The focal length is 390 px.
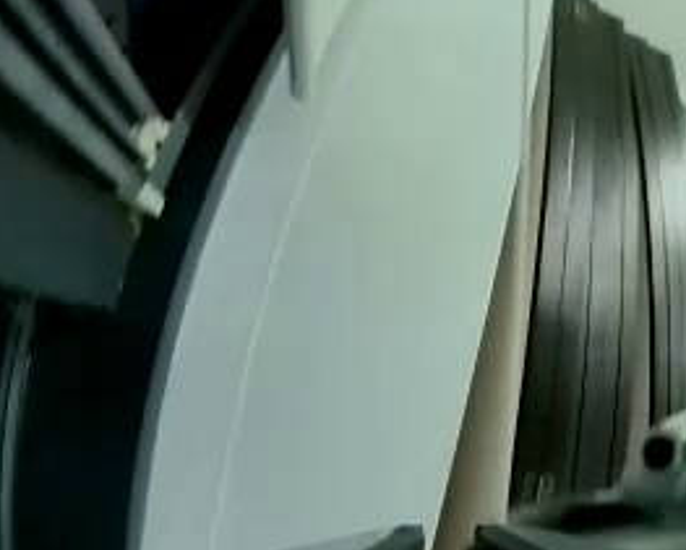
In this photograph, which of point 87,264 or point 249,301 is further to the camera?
point 249,301

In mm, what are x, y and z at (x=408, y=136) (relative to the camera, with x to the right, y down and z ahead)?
(56, -129, 359)

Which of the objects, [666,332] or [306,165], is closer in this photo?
[306,165]

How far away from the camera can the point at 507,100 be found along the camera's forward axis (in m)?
0.373

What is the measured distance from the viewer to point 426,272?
0.334 metres

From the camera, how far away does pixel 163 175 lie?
0.288 m

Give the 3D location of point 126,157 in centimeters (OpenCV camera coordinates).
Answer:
(-13.9, -7.6, 24.8)

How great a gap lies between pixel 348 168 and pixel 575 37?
407 millimetres

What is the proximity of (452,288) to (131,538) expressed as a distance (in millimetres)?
338

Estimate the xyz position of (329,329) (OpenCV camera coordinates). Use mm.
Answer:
(-11, 44, 321)

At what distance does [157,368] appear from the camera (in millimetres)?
291

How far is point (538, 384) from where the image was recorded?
14.42 inches

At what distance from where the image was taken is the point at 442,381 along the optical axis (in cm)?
31.4

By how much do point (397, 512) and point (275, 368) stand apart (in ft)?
0.519

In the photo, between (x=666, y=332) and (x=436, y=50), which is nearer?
(x=436, y=50)

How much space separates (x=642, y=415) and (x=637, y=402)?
0.025 meters

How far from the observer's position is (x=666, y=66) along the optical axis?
608mm

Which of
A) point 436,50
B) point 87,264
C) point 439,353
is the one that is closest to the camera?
point 87,264

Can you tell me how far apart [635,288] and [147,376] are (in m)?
0.616

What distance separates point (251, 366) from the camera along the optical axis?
313 millimetres

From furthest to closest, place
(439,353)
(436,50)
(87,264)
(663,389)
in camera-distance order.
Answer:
(663,389) → (436,50) → (439,353) → (87,264)

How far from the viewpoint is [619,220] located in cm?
50.4

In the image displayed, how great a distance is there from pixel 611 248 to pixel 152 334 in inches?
22.43
